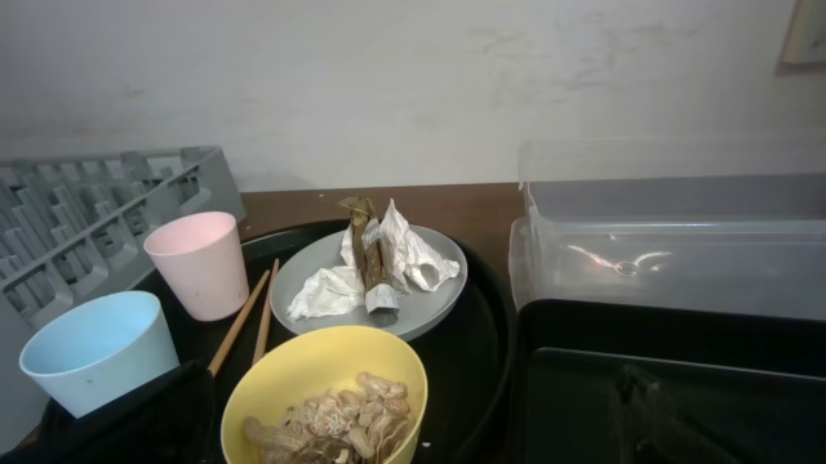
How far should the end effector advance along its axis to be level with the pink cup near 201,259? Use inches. About 9.3 inches
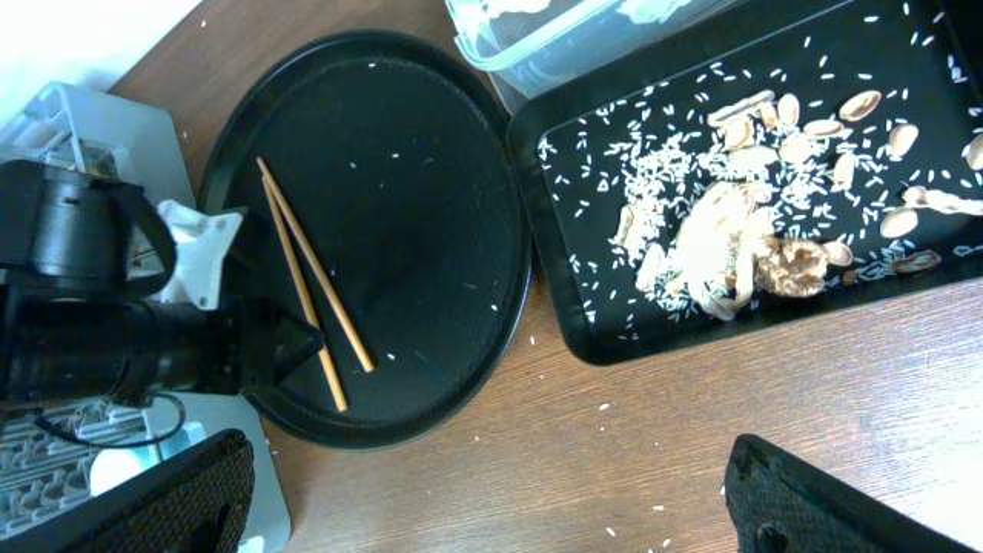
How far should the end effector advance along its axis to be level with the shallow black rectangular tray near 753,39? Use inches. About 11.2 inches
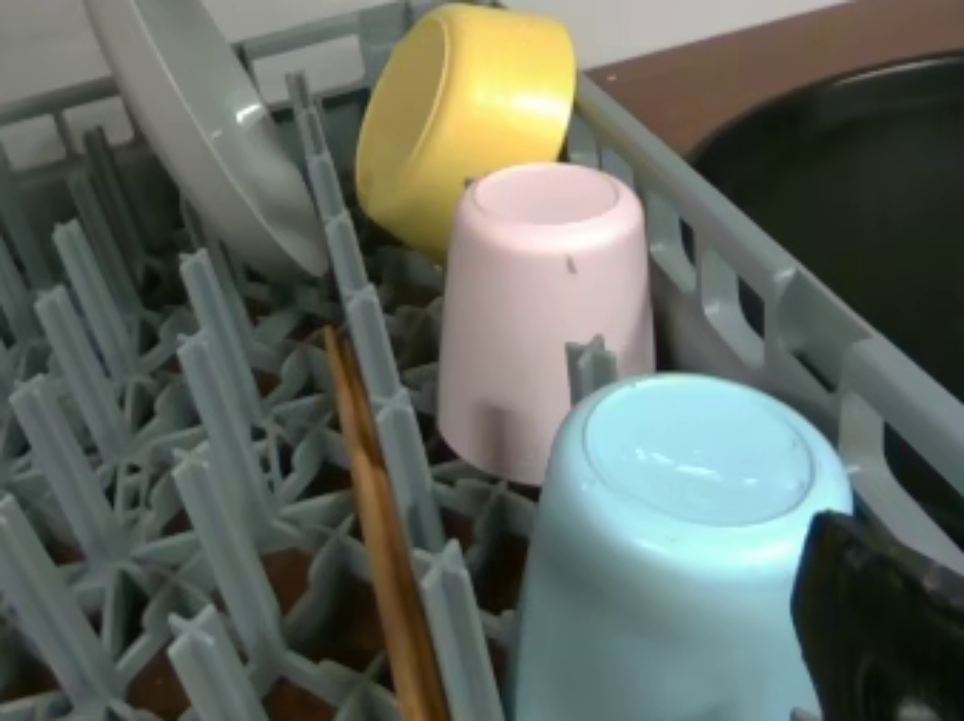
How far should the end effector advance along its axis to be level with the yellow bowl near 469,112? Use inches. About 10.6 inches
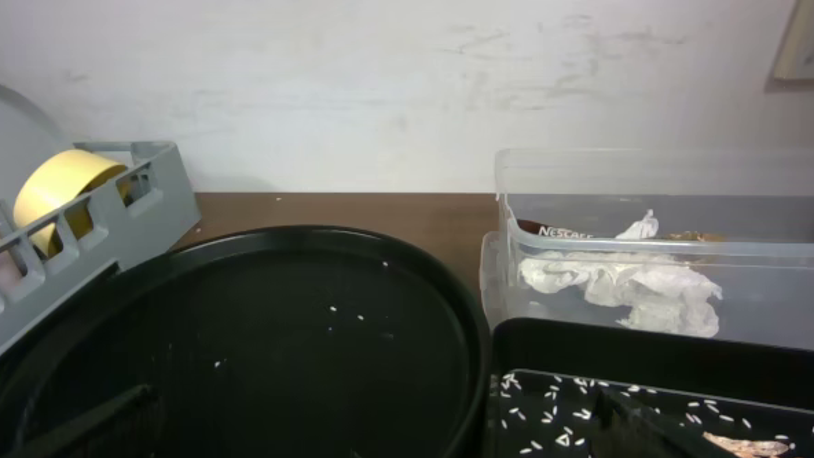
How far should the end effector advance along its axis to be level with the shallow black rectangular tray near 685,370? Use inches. About 6.4 inches
